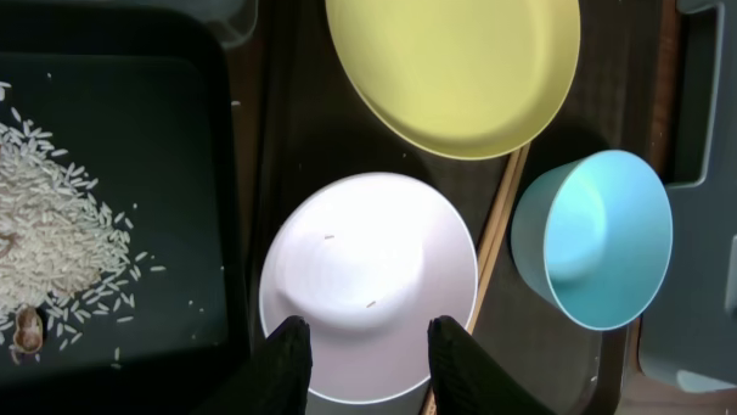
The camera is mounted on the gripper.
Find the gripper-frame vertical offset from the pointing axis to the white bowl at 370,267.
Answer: Down 7.6 centimeters
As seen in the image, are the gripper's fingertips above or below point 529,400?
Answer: Above
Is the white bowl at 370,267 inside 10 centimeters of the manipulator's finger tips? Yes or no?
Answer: No
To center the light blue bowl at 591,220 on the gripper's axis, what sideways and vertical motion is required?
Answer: Right 17.5 centimeters / down 7.9 centimeters
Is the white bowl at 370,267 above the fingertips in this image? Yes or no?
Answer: Yes
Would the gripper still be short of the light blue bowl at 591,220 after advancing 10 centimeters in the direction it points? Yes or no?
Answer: Yes
